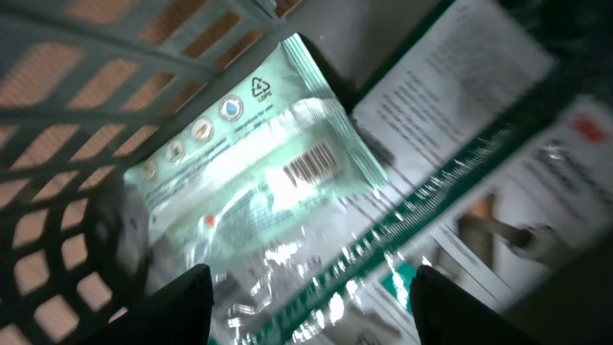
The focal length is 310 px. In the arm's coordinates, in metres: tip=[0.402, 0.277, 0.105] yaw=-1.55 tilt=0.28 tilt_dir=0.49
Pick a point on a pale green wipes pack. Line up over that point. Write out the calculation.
Pale green wipes pack: at (269, 156)
Spot straight below the gripper: (325, 208)
Gap right in the image: about -0.028 m
Gap up in the image: about 0.028 m
Image right, in the arm's axes = (cos(yaw), sin(yaw)) = (cos(-1.55), sin(-1.55)) = (0.021, -1.000)
Image up, in the arm's axes = (-sin(yaw), cos(yaw)) = (1.000, 0.021)
Move = gap right * image right + gap up * image up = -0.028 * (0.021, -1.000) + 0.028 * (1.000, 0.021) = (0.027, 0.029) m
Target = tip + move = (0.402, 0.277) + (0.027, 0.029) = (0.429, 0.306) m
Distance to move = sqrt(0.027^2 + 0.029^2) = 0.040 m
Lined up before moving (within 0.02 m)? 0.040 >= 0.02, so no
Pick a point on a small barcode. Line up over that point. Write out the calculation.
Small barcode: at (313, 167)
Spot straight below the gripper: (325, 208)
Gap right in the image: about -0.006 m
Gap up in the image: about 0.023 m
Image right, in the arm's axes = (cos(yaw), sin(yaw)) = (cos(-1.55), sin(-1.55)) = (0.021, -1.000)
Image up, in the arm's axes = (-sin(yaw), cos(yaw)) = (1.000, 0.021)
Move = gap right * image right + gap up * image up = -0.006 * (0.021, -1.000) + 0.023 * (1.000, 0.021) = (0.023, 0.006) m
Target = tip + move = (0.402, 0.277) + (0.023, 0.006) = (0.425, 0.283) m
Distance to move = sqrt(0.023^2 + 0.006^2) = 0.024 m
Lined up before moving (within 0.02 m)? 0.024 >= 0.02, so no
